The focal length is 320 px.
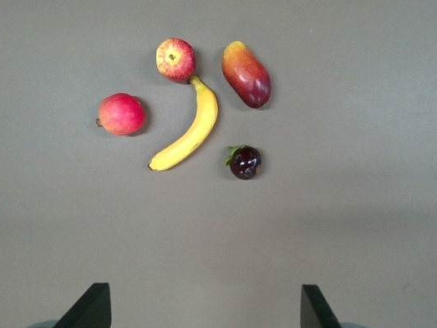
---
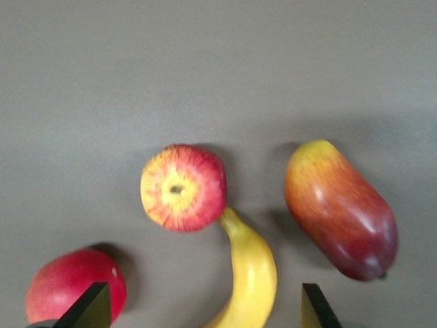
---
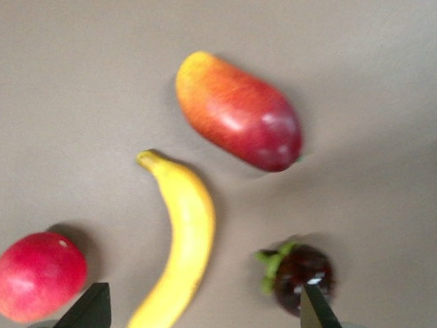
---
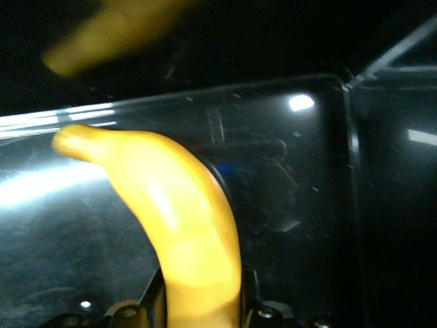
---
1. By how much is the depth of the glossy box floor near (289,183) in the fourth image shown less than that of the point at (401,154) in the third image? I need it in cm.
12.5 centimetres.
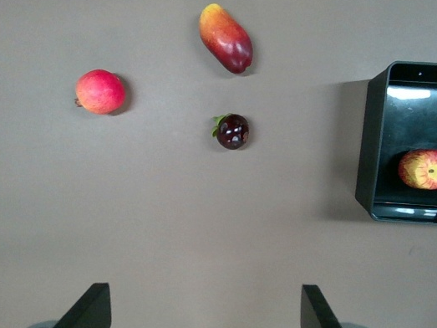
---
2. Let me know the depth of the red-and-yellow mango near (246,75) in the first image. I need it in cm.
Roughly 55.7 centimetres.
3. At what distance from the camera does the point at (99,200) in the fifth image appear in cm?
Roughly 63.9 centimetres.
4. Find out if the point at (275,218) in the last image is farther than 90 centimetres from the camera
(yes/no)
No.
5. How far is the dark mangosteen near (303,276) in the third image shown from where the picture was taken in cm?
Roughly 26.1 centimetres.
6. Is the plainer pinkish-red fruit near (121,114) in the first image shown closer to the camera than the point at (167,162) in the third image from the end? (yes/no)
No.
